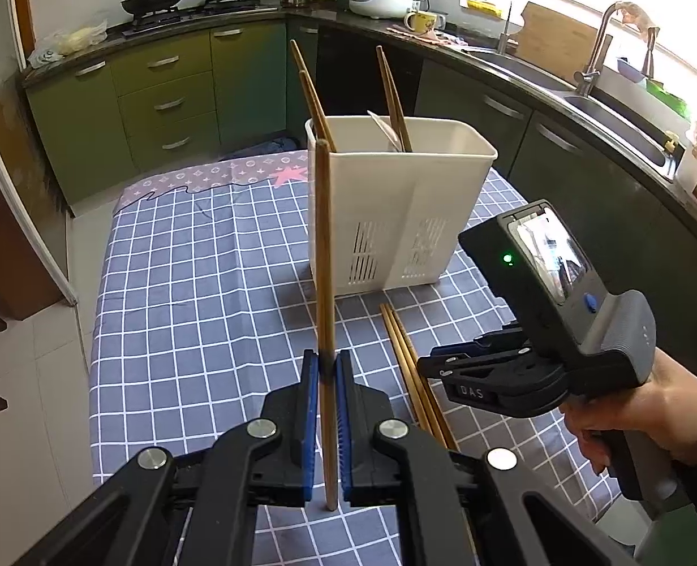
Given 60 centimeters, is the white utensil holder @ (396, 200) nearer the camera than that? Yes.
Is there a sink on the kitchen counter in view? Yes, on the right.
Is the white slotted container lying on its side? No, it's standing upright.
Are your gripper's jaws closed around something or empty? They are closed around a single wooden chopstick.
